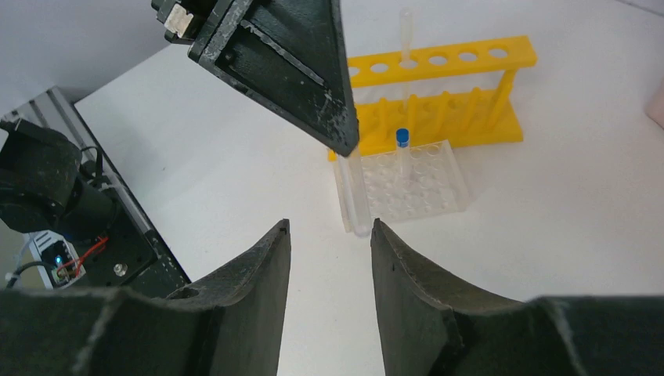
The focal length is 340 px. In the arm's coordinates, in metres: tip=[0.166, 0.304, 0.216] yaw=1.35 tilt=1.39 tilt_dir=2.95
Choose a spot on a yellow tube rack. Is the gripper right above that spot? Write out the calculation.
Yellow tube rack: at (464, 117)
Going straight down, the gripper lands at: (361, 305)
Offset right in the image ~ 0.130 m
Offset up in the image ~ 0.209 m
Image right, in the arm's axes = (cos(yaw), sin(yaw)) = (cos(1.35), sin(1.35)) = (0.219, 0.976)
Image up, in the arm's axes = (-sin(yaw), cos(yaw)) = (-0.976, 0.219)
Move = offset right * image right + offset up * image up = 0.130 * (0.219, 0.976) + 0.209 * (-0.976, 0.219) = (-0.176, 0.173) m
New position = tip + move = (0.166, 0.304) + (-0.176, 0.173) = (-0.010, 0.477) m
Length of the move = sqrt((-0.176)**2 + 0.173**2) = 0.247 m
Lined up (within 0.02 m)? 0.247 >= 0.02, so no
